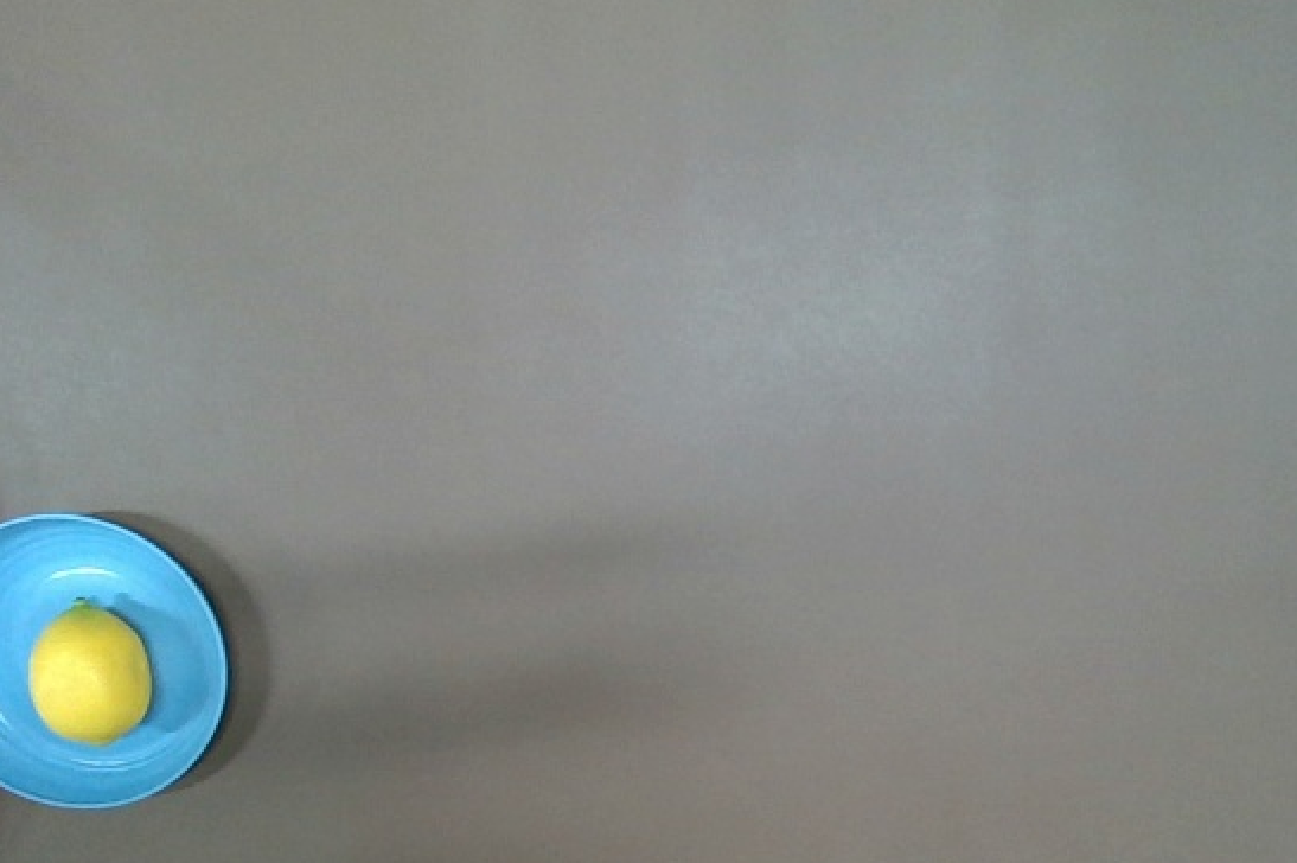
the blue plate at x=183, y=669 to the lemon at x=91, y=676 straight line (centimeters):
5.8
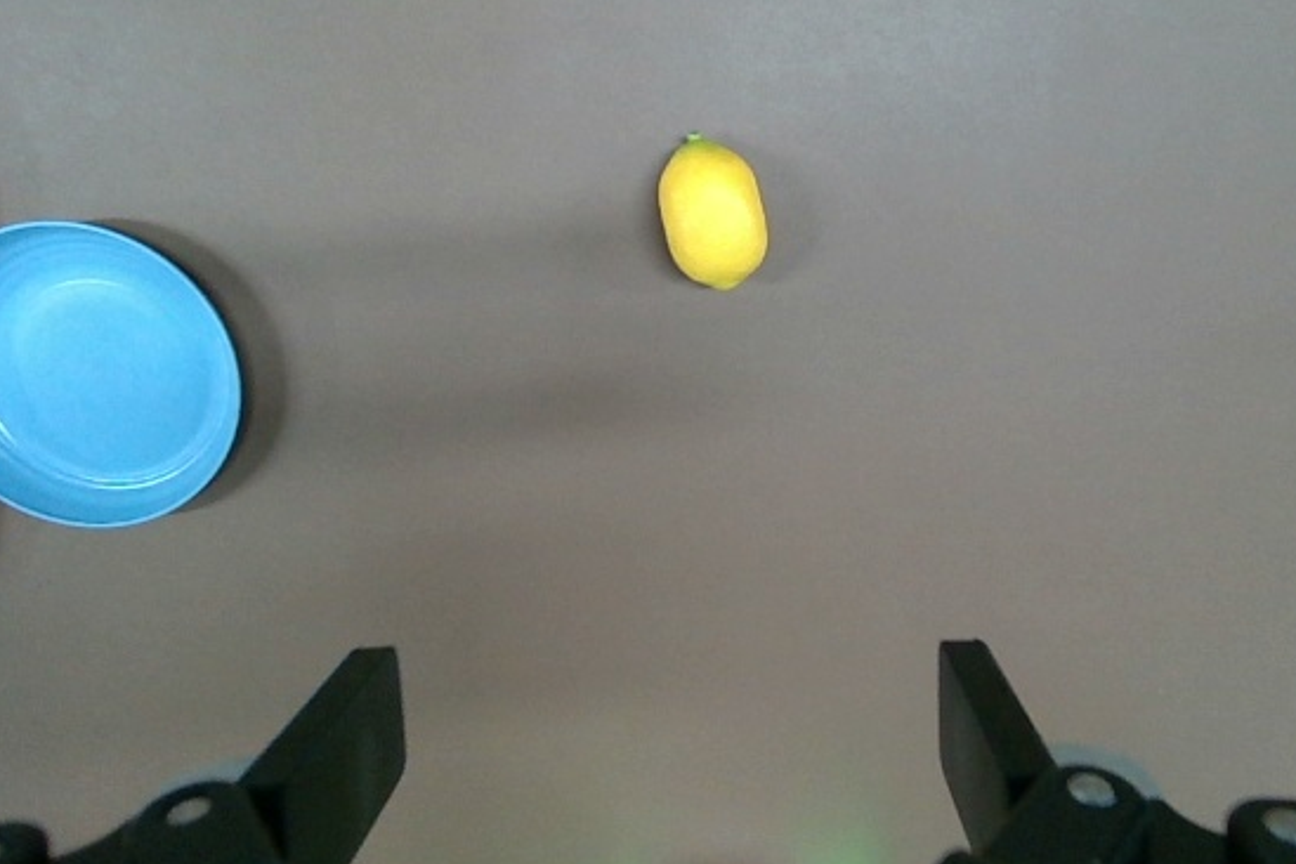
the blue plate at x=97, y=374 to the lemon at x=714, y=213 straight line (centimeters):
41.3
